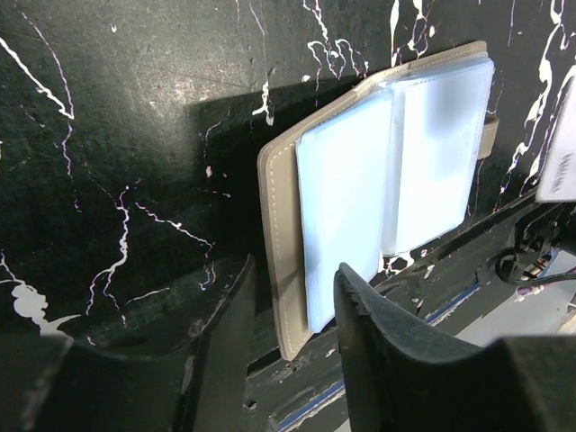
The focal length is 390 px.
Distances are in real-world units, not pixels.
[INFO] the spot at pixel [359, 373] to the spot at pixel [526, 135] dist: 26.5 centimeters.
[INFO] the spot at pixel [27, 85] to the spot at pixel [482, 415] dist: 11.8 centimeters.
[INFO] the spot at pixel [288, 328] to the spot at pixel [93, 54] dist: 11.8 centimeters.
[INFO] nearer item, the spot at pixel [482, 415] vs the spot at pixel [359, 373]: The spot at pixel [482, 415].
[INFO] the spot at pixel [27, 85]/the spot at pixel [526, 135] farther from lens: The spot at pixel [526, 135].
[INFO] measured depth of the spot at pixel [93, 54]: 10.5 centimeters.
